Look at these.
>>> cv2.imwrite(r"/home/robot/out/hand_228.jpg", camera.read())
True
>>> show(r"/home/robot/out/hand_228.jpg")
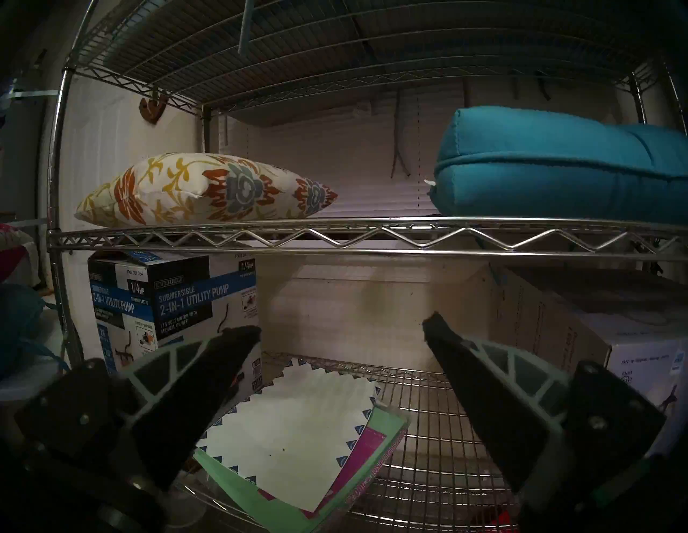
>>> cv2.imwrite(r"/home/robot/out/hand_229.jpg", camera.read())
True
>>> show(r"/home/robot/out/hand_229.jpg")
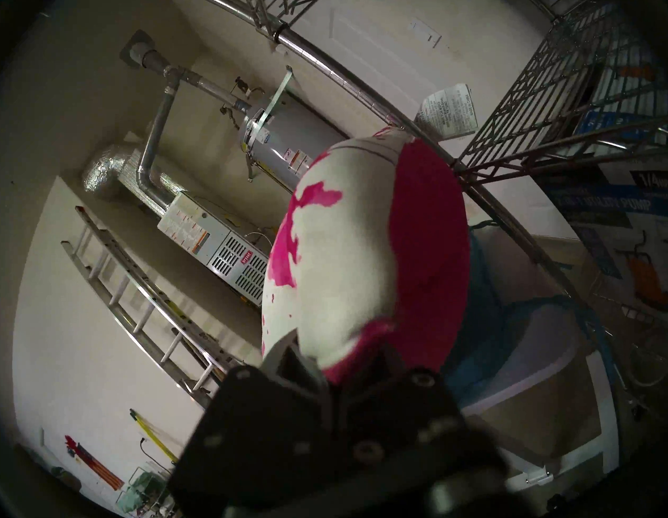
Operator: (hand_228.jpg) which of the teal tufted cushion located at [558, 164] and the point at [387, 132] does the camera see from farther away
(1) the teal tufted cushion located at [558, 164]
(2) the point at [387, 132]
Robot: 2
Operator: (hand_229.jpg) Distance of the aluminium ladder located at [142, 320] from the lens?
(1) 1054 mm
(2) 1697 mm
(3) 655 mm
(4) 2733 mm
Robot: 2
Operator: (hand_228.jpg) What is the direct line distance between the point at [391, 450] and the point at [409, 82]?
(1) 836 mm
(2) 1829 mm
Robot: 1
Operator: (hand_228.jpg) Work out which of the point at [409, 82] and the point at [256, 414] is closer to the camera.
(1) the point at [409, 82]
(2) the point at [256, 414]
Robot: 2
